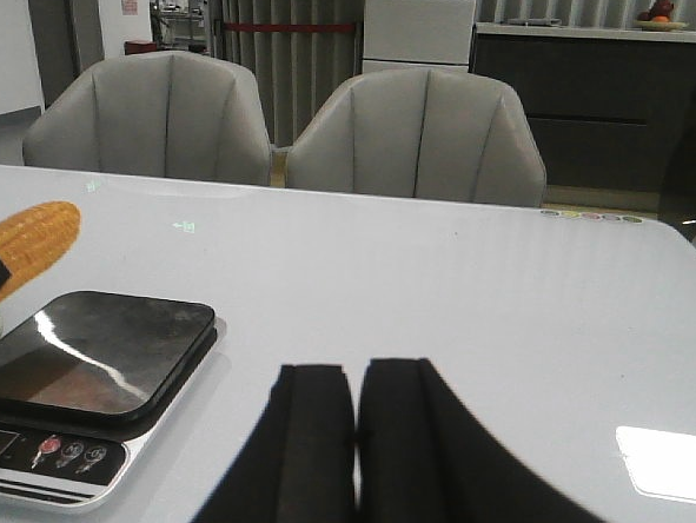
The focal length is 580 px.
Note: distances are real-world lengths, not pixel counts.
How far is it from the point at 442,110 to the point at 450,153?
8.8 cm

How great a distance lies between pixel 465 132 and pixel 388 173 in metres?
0.169

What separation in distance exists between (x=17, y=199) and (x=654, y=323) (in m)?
0.805

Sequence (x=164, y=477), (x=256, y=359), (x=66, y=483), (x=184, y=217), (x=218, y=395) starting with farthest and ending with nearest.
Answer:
(x=184, y=217), (x=256, y=359), (x=218, y=395), (x=164, y=477), (x=66, y=483)

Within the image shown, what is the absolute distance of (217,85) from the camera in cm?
116.3

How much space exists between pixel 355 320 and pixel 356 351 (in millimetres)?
52

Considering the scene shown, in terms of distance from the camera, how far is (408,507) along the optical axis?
78mm

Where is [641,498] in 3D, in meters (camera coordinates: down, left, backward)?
(0.142, -0.176, -0.357)

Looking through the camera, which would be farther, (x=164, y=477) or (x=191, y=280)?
(x=191, y=280)

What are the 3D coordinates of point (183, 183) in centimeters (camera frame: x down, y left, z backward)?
(-12.4, 26.0, -91.0)

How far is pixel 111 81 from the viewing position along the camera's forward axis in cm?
117.3

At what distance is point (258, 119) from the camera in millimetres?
1123

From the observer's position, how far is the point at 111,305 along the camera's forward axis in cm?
46.7

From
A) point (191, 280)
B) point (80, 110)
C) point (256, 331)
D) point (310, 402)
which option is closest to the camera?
point (310, 402)

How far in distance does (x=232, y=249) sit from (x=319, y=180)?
0.461m

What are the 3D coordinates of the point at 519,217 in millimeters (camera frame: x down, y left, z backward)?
(-62, -240, -813)

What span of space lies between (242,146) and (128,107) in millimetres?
277

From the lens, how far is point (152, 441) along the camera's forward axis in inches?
14.95

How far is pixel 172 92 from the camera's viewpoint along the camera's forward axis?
3.922ft

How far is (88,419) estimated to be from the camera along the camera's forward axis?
0.352 m

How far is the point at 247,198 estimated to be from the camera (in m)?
0.849

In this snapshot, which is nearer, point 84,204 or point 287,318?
point 287,318
